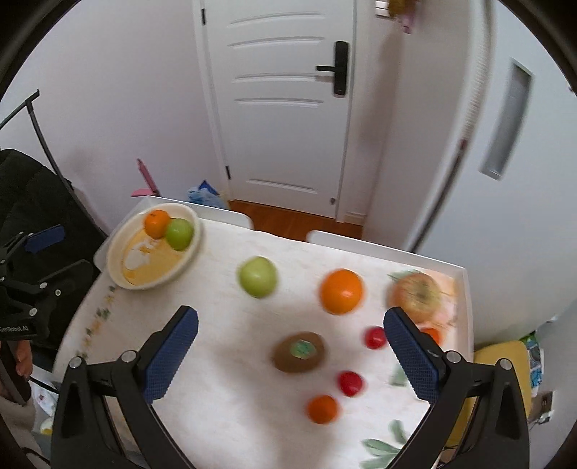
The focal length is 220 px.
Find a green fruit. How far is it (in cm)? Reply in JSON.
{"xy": [257, 274], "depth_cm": 28.2}
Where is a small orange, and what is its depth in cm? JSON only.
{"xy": [157, 220], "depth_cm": 35.3}
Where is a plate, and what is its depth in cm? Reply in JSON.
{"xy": [127, 235], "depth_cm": 36.5}
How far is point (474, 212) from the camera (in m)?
0.279
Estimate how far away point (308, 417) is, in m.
0.200
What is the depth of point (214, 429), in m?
0.187
